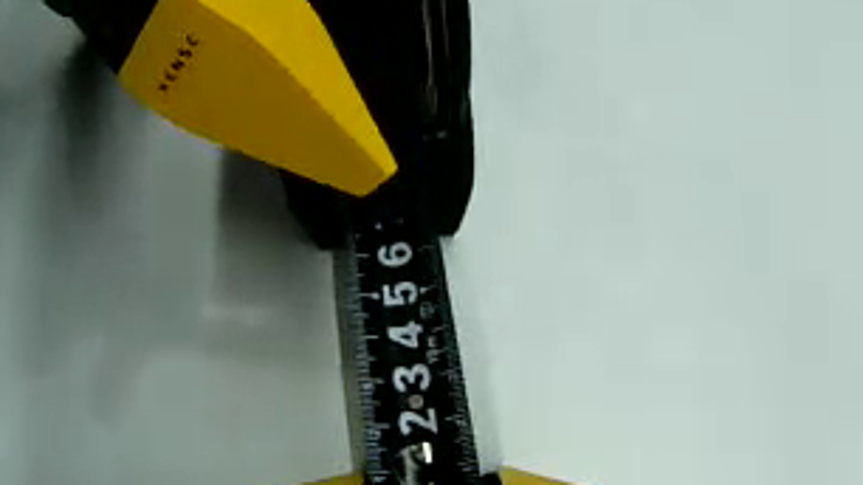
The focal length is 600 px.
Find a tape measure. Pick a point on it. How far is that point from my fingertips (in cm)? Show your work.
Where the fingertips would meet: at (448, 449), depth ≈ 12.5 cm
Tape measure: at (401, 351), depth ≈ 11.9 cm
Forward = object depth - fingertip depth = 11.9 - 12.5 = -0.6 cm
Right of the fingertips ≈ -1.0 cm
Down from the fingertips ≈ -2.6 cm
Total distance = √(forward² + right² + down²) = √((-0.6)² + (-1.0)² + (-2.6)²) = 2.8 cm
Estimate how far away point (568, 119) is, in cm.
17.6
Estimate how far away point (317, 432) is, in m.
0.133
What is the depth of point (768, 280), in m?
0.147
